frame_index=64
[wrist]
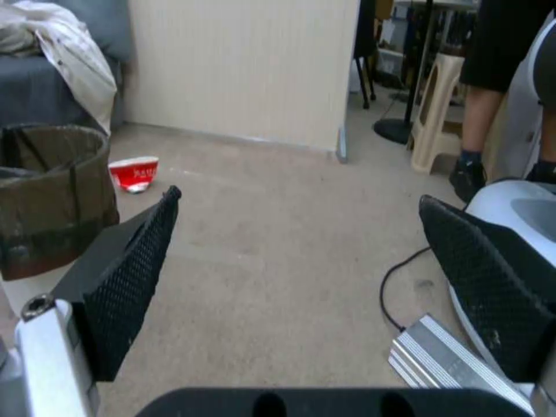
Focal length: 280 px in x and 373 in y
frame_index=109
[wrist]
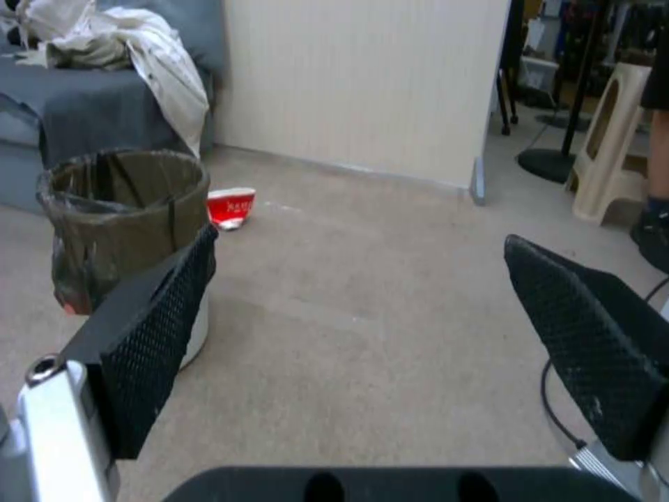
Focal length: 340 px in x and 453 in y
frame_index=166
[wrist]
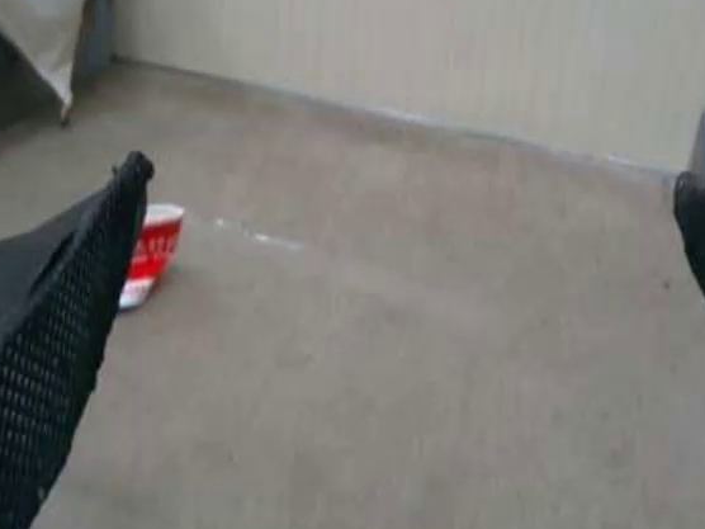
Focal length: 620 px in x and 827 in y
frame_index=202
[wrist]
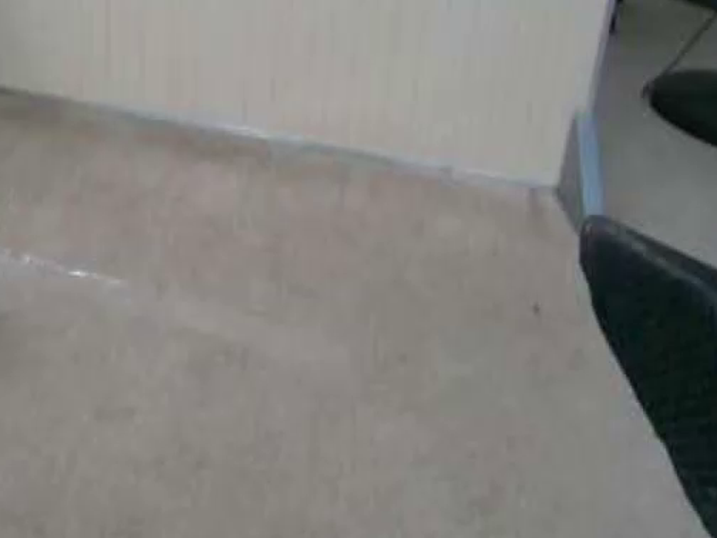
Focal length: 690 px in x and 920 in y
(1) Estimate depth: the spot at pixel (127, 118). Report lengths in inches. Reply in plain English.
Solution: Relative to the camera, the spot at pixel (127, 118) sits at a depth of 45.1 inches.
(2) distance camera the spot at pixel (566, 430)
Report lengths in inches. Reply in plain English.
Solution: The camera sees the spot at pixel (566, 430) at a depth of 29.3 inches.
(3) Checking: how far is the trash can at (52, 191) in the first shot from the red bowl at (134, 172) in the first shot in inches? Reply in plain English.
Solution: The trash can at (52, 191) in the first shot and the red bowl at (134, 172) in the first shot are 20.4 inches apart.
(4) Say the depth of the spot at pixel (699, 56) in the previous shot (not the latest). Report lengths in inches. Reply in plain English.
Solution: The camera sees the spot at pixel (699, 56) in the previous shot (not the latest) at a depth of 40.0 inches.
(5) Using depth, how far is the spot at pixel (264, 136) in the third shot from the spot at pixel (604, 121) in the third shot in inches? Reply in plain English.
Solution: A straight line from the spot at pixel (264, 136) in the third shot to the spot at pixel (604, 121) in the third shot would be 24.1 inches long.
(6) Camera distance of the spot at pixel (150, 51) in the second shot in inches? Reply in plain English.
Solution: Looking through the camera, the spot at pixel (150, 51) in the second shot is about 45.7 inches away.
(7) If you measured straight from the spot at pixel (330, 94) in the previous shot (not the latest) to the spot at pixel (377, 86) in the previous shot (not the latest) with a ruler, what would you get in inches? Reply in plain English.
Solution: A string stretched from the spot at pixel (330, 94) in the previous shot (not the latest) to the spot at pixel (377, 86) in the previous shot (not the latest) would measure 3.9 inches.
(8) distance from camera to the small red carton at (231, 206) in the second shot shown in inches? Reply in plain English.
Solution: The depth of the small red carton at (231, 206) in the second shot shown is 39.4 inches.
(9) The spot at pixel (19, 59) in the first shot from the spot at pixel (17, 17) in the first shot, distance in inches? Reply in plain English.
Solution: distance from the spot at pixel (19, 59) in the first shot to the spot at pixel (17, 17) in the first shot is roughly 7.2 inches
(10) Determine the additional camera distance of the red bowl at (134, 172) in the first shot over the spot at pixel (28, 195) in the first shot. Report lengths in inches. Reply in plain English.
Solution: The depth of the red bowl at (134, 172) in the first shot exceeds that of the spot at pixel (28, 195) in the first shot by 20.5 inches.
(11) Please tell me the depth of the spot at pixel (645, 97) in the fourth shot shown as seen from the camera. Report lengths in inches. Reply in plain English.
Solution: The distance between the camera and the spot at pixel (645, 97) in the fourth shot shown comes out to 64.9 inches.
